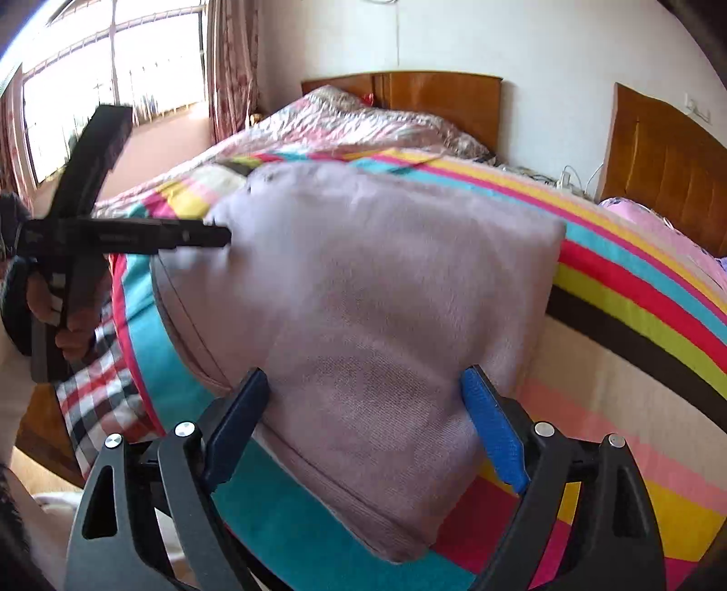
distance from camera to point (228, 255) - 17.1 cm
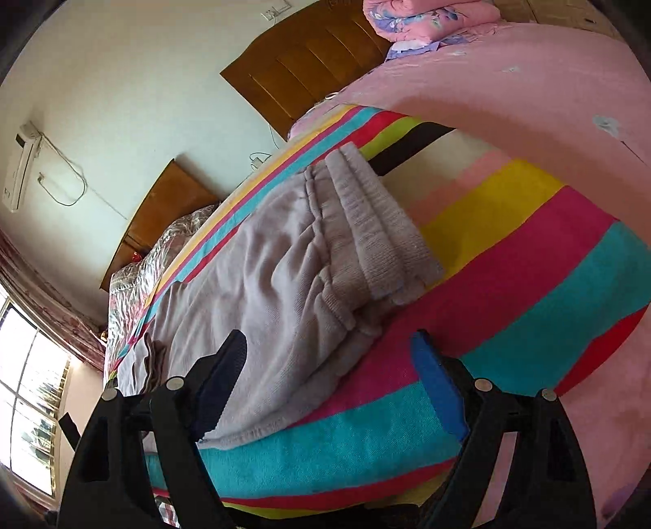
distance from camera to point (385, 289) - 12.9 cm
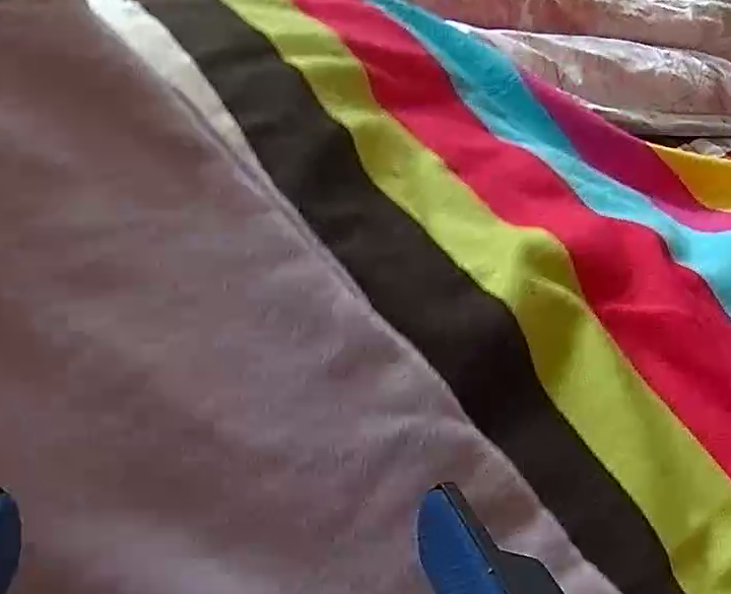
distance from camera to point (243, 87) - 25.9 cm
